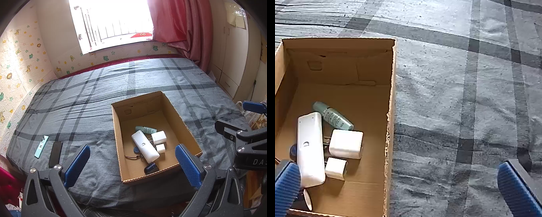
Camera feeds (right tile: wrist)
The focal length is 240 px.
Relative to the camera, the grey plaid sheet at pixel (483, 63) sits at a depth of 54.9 cm.
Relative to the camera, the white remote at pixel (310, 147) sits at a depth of 35.7 cm.
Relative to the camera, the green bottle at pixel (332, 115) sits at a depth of 40.3 cm.
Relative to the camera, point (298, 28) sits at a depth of 59.6 cm.
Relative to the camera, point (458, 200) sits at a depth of 35.6 cm.
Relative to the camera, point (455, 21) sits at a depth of 64.5 cm.
